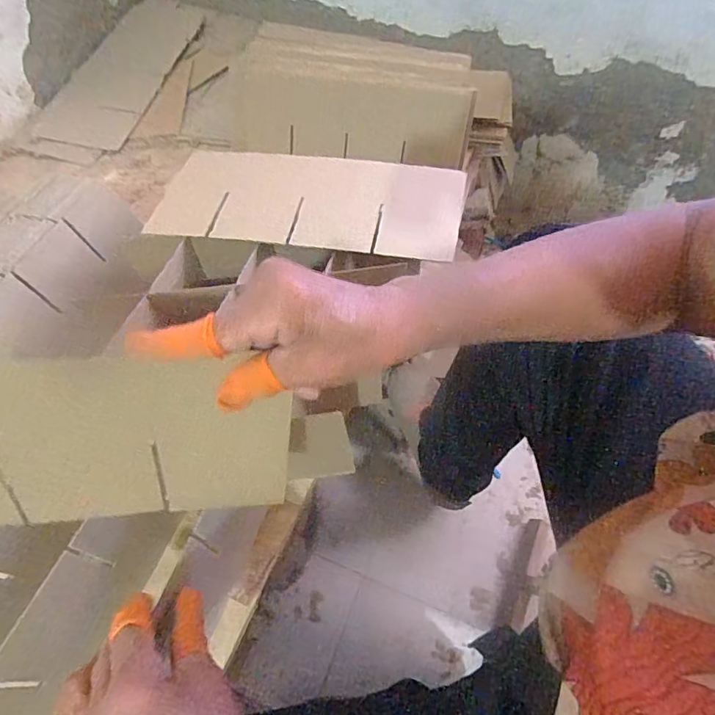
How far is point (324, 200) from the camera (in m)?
0.51
